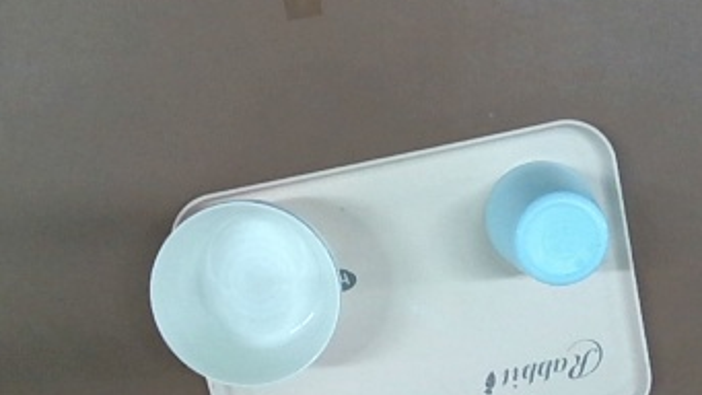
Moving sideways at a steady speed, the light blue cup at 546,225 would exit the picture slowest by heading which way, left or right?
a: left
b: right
a: left
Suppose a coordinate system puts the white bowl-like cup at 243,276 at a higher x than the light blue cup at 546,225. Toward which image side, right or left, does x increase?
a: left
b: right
a: left
